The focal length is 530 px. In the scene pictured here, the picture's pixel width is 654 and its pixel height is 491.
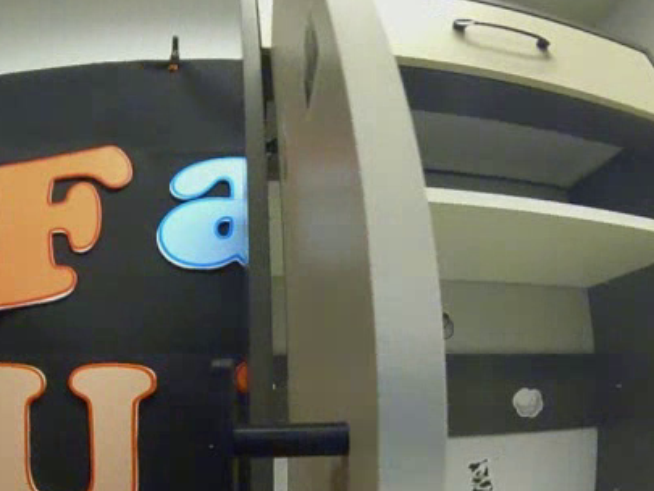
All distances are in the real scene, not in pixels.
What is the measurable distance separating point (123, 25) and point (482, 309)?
1.19 m

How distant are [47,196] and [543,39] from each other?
0.75 metres

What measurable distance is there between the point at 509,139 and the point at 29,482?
860mm

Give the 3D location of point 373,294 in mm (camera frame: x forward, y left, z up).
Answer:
(100, -9, -11)

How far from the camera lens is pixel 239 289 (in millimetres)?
750

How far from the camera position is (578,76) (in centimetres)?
50.8

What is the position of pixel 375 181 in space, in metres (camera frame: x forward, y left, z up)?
(0.110, -0.011, 0.016)

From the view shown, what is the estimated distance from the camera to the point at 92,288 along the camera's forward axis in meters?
0.71

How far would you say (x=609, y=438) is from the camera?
639 millimetres

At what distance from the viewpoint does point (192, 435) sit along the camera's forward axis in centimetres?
66.0

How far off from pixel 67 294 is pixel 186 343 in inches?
7.94

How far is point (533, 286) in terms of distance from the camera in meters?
0.71

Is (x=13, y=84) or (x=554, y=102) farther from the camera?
(x=13, y=84)

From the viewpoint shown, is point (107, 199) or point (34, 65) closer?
point (107, 199)

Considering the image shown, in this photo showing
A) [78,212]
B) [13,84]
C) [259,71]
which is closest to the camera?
[259,71]

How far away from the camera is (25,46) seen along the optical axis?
120.7cm

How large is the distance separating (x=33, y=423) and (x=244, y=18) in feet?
2.17

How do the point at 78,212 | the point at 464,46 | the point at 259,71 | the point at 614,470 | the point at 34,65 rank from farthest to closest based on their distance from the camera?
the point at 34,65 → the point at 78,212 → the point at 614,470 → the point at 464,46 → the point at 259,71

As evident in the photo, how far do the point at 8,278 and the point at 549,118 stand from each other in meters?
0.79

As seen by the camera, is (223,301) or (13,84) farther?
(13,84)

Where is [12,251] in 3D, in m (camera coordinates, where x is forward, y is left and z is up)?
(0.698, 0.480, 0.014)

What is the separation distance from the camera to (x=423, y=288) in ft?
0.34

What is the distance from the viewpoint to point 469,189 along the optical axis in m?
0.72
